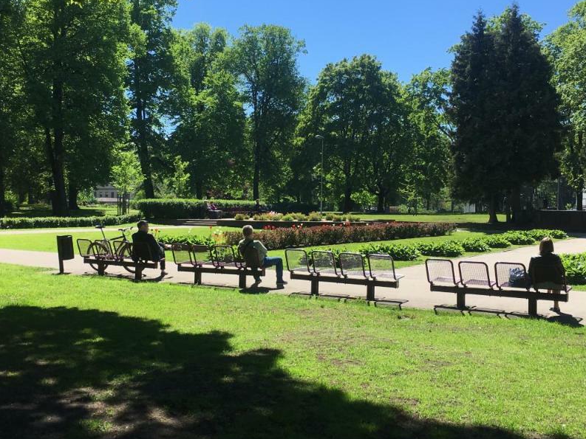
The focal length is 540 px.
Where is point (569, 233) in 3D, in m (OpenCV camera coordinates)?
(16.87, 0.83, 33.89)

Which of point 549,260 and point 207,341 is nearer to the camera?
point 207,341

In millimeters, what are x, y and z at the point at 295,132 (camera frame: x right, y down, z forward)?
(295, -10003, 61951)

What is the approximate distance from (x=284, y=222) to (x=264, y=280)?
17541mm

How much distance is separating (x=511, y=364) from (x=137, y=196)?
72.7 metres

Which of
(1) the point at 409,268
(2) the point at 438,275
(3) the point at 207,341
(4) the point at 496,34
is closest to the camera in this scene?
(3) the point at 207,341

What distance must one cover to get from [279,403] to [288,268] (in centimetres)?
824

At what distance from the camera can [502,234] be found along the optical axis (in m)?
25.7

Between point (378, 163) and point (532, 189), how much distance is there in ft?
66.8

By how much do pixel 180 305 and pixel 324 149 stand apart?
5004 cm

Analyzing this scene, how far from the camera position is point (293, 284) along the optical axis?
12.5 m

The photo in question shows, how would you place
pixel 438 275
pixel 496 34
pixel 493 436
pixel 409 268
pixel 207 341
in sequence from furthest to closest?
pixel 496 34 > pixel 409 268 > pixel 438 275 > pixel 207 341 > pixel 493 436

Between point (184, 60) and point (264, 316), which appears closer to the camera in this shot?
point (264, 316)

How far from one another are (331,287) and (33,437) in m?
8.51

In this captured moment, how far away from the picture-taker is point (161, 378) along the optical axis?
552 cm

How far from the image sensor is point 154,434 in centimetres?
411

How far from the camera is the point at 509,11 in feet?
132

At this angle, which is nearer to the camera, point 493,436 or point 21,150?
point 493,436

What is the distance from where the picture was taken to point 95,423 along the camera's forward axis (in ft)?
14.1

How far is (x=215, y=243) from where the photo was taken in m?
19.2

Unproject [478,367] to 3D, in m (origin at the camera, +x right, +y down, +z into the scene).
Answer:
(2.05, 1.63, 6.17)

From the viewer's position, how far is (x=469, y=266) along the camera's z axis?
34.6 ft

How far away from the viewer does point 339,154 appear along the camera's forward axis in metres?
58.4
